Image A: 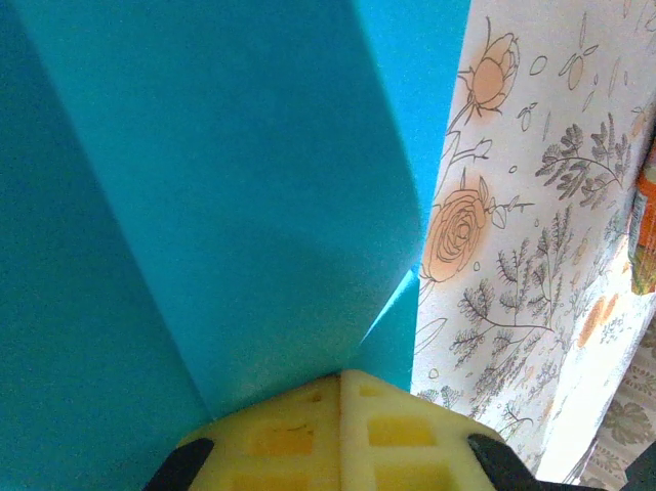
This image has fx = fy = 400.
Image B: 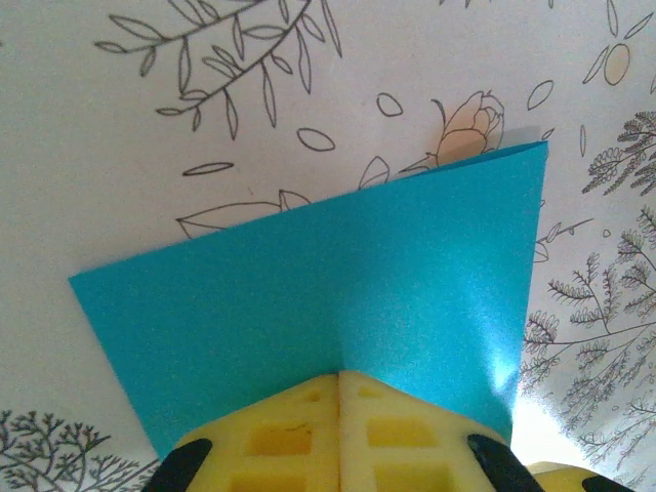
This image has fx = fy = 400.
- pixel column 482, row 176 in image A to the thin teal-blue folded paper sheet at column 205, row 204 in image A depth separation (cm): 5.1
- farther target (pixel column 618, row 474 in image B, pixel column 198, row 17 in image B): pixel column 618, row 474 in image B
